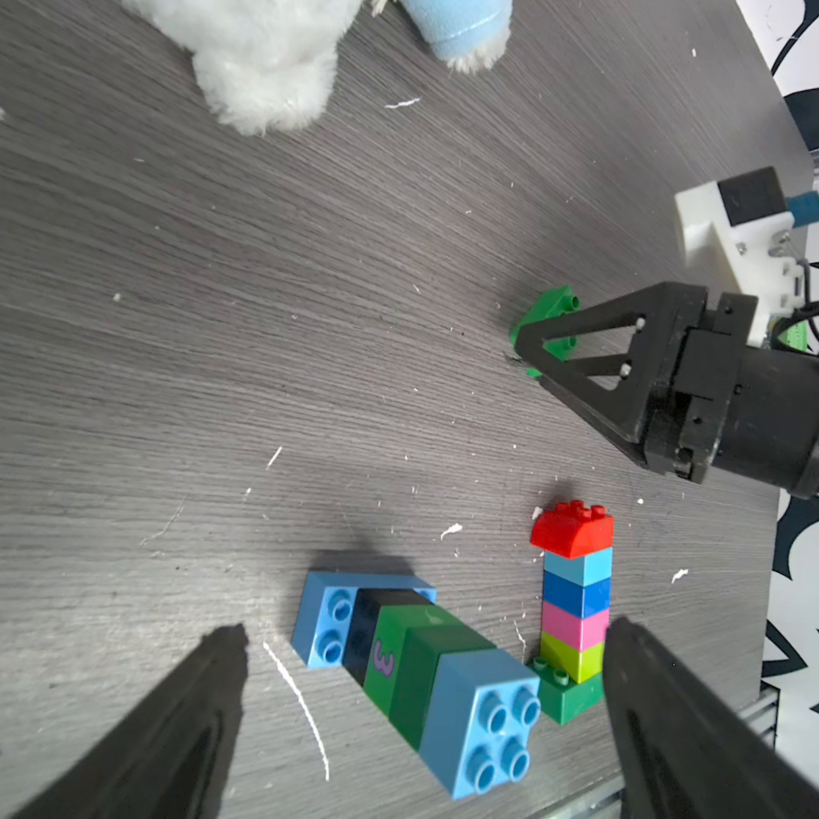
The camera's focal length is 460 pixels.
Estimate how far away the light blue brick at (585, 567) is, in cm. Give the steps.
True size ≈ 4.2 cm
Edges: (546, 571), (612, 566)
Apparent size = √((612 − 546)² + (571 − 566)²) = 66 px
Distance from the camera = focal length × true size / apparent size = 460 × 4.2 / 66 = 29.3 cm
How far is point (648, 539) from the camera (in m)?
0.401
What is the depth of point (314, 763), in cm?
21.4
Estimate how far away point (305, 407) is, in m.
0.204
